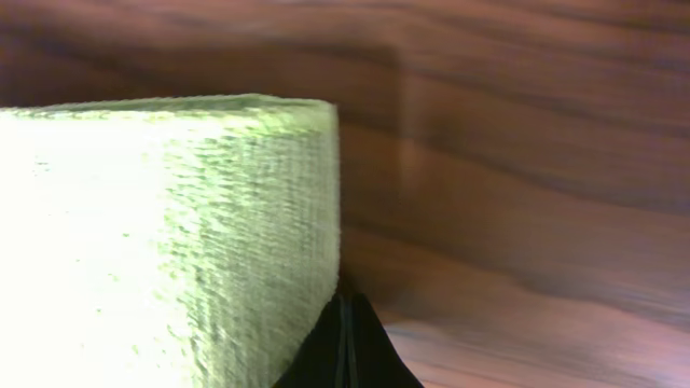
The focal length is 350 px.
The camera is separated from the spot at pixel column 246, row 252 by 8cm.
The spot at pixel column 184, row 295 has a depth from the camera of 8cm.
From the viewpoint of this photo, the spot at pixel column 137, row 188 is 7cm away.
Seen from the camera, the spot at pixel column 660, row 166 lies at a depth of 8cm.
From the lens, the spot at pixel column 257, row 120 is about 7cm away.
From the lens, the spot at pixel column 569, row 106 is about 8cm away.
